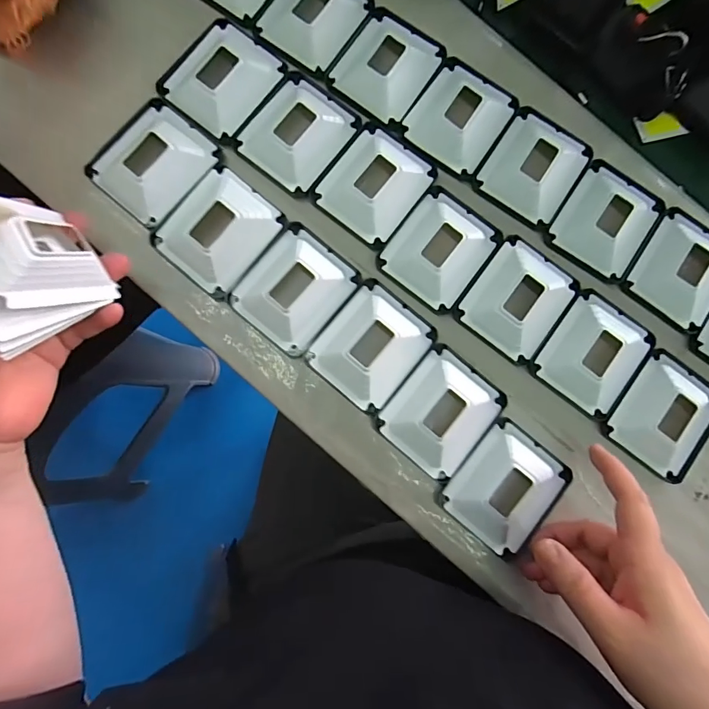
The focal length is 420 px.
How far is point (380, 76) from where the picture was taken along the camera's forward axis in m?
0.315

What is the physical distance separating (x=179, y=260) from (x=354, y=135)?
16.0 centimetres

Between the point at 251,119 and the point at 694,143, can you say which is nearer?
the point at 251,119

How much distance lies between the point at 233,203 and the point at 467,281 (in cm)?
17.7

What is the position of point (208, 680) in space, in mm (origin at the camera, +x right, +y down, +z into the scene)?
(-69, 154, 199)

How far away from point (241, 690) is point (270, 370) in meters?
0.182

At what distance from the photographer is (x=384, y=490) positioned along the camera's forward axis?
299 mm

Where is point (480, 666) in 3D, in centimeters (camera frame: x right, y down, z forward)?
(6.4, 15.8, 21.3)

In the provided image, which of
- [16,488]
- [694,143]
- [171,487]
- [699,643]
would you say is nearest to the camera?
[699,643]

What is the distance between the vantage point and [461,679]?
0.672 ft

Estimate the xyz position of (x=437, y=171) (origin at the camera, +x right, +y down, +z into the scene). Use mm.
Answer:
(63, -138, 320)

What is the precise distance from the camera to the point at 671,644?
0.207m

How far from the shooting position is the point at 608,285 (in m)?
0.322

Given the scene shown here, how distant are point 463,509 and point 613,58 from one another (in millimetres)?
376

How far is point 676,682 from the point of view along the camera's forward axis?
7.92 inches

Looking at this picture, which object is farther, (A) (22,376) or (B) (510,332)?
(B) (510,332)

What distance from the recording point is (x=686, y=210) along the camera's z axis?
33.7cm

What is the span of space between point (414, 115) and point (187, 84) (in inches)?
6.64

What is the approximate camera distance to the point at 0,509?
0.235 meters

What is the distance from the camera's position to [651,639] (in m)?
0.210

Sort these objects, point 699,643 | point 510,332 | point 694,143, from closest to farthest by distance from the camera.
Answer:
point 699,643 → point 510,332 → point 694,143

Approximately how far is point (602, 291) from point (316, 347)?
222 millimetres

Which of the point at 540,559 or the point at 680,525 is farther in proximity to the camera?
the point at 680,525
